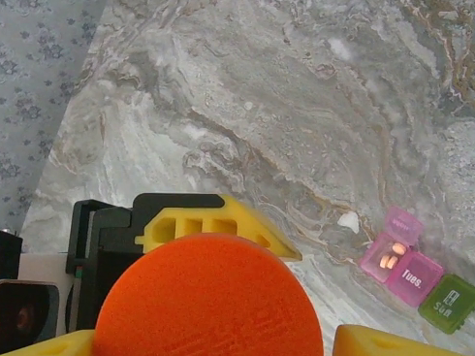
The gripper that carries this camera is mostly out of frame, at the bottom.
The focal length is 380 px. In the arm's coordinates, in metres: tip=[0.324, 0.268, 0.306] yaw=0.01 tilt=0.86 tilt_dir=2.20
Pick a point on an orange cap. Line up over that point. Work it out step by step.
Orange cap: pixel (208, 337)
Going straight down, the gripper lands at: (219, 345)
Error right in the image ≈ 0.007 m (measured in the arm's xy plane; from this camera angle, the point appears left of the landing spot)
Error up in the image ≈ 0.004 m
Image right, in the arm's axes = (cos(yaw), sin(yaw)) = (cos(0.01), sin(0.01)) = (1.000, 0.010)
Image up, in the arm's axes = (-sin(yaw), cos(yaw)) = (-0.010, 1.000)
Move = error right × image right + error up × image up = 0.007 × (1.000, 0.010) + 0.004 × (-0.010, 1.000) = (0.007, 0.004) m
New position = tip + move = (0.324, 0.268) + (0.007, 0.004) = (0.331, 0.272) m
Length of the move = √(0.007² + 0.004²) = 0.008 m
Lined up already (within 0.02 m)? 0.008 < 0.02, so yes
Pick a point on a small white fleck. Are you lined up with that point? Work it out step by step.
Small white fleck: pixel (348, 220)
Going straight down, the gripper lands at: (219, 345)
Error right in the image ≈ -0.041 m (measured in the arm's xy plane; from this camera angle, the point appears right of the landing spot)
Error up in the image ≈ 0.076 m
Image right, in the arm's axes = (cos(yaw), sin(yaw)) = (cos(0.01), sin(0.01)) = (1.000, 0.010)
Image up, in the arm's axes = (-sin(yaw), cos(yaw)) = (-0.010, 1.000)
Move = error right × image right + error up × image up = -0.041 × (1.000, 0.010) + 0.076 × (-0.010, 1.000) = (-0.042, 0.076) m
New position = tip + move = (0.324, 0.268) + (-0.042, 0.076) = (0.282, 0.344) m
Length of the move = √((-0.042)² + 0.076²) = 0.087 m
Lined up (within 0.02 m)? 0.087 ≥ 0.02, so no
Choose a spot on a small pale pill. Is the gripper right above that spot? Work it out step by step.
Small pale pill: pixel (398, 247)
Going straight down, the gripper lands at: (219, 345)
Error right in the image ≈ 0.003 m
Error up in the image ≈ 0.045 m
Image right, in the arm's axes = (cos(yaw), sin(yaw)) = (cos(0.01), sin(0.01)) = (1.000, 0.010)
Image up, in the arm's axes = (-sin(yaw), cos(yaw)) = (-0.010, 1.000)
Move = error right × image right + error up × image up = 0.003 × (1.000, 0.010) + 0.045 × (-0.010, 1.000) = (0.003, 0.045) m
New position = tip + move = (0.324, 0.268) + (0.003, 0.045) = (0.327, 0.313) m
Length of the move = √(0.003² + 0.045²) = 0.045 m
Lined up (within 0.02 m)? 0.045 ≥ 0.02, so no
